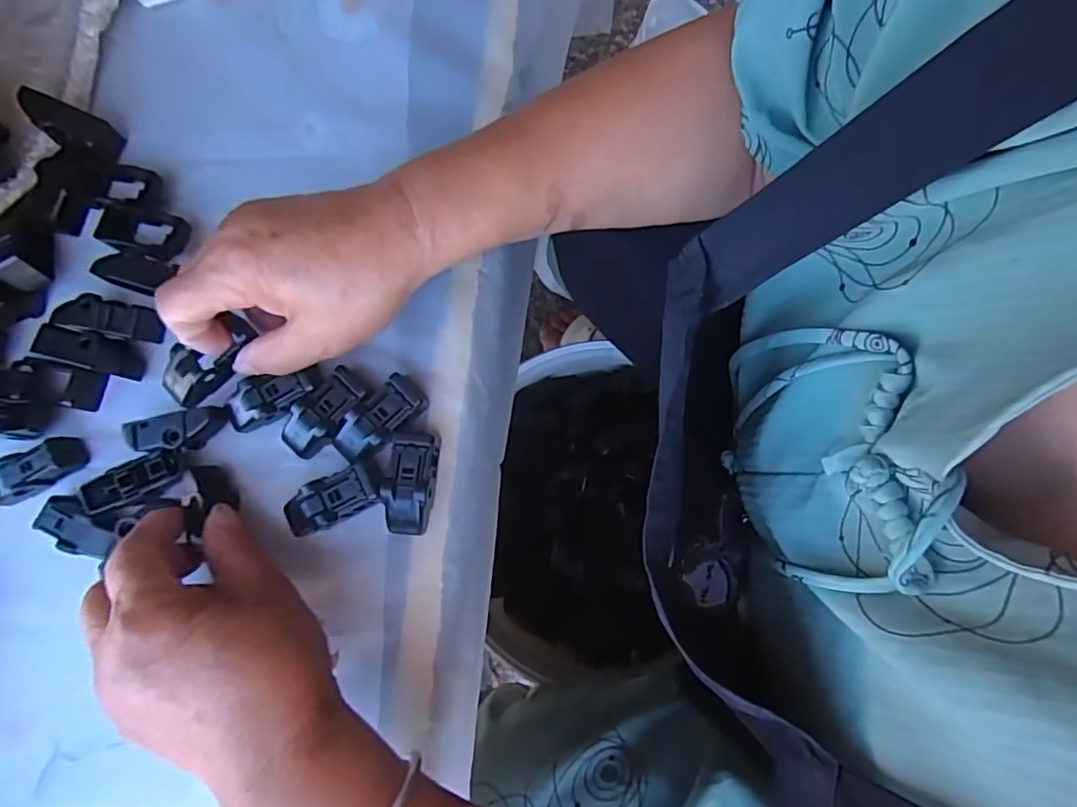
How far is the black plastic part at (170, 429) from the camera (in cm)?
30.3
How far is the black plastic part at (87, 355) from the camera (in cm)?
30.9
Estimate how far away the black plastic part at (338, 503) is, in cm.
29.3
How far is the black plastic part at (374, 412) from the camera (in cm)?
30.0
